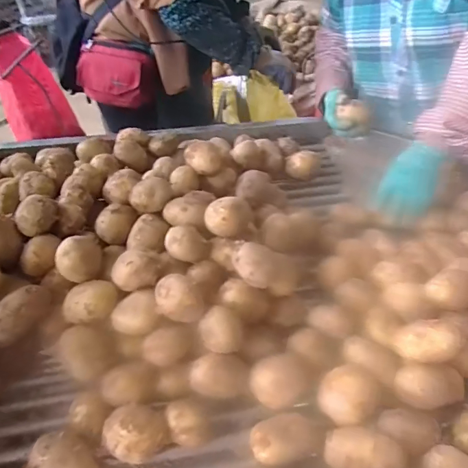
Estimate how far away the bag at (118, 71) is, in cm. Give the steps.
Edges: (76, 75), (158, 75)
Actual size ≈ 19.7 cm
Size in the image = 158 - 76 = 82 px
Focal length ≈ 400 px
Distance = focal length × actual size / size in the image = 400 × 19.7 / 82 = 96.1 cm
